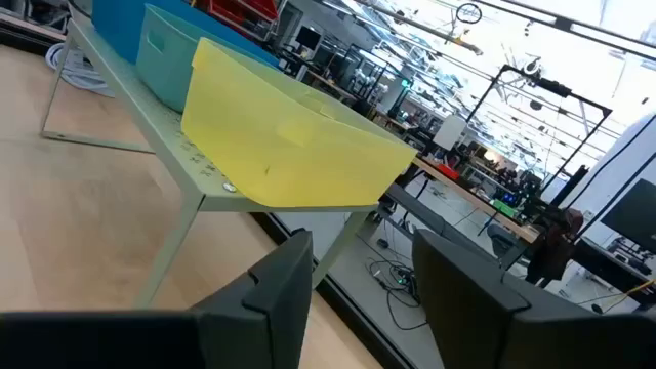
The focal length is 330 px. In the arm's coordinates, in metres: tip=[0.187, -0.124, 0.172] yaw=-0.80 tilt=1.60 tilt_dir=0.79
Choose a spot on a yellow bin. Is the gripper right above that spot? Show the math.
Yellow bin: at (297, 154)
Where the gripper would land: below the picture
Offset right in the picture ≈ -0.030 m
Offset up in the picture ≈ 0.089 m
Picture right, in the arm's axes = (cos(yaw), sin(yaw)) = (cos(-0.80), sin(-0.80)) = (0.697, -0.717)
Picture up, in the arm's axes = (-sin(yaw), cos(yaw)) = (0.717, 0.697)
Move = offset right · picture right + offset up · picture up = -0.030 · (0.697, -0.717) + 0.089 · (0.717, 0.697) = (0.043, 0.084) m
Target = tip + move = (0.187, -0.124) + (0.043, 0.084) = (0.230, -0.040) m
Distance to move = √(0.043² + 0.084²) = 0.094 m
Lined up (within 0.02 m)? 0.094 ≥ 0.02, so no
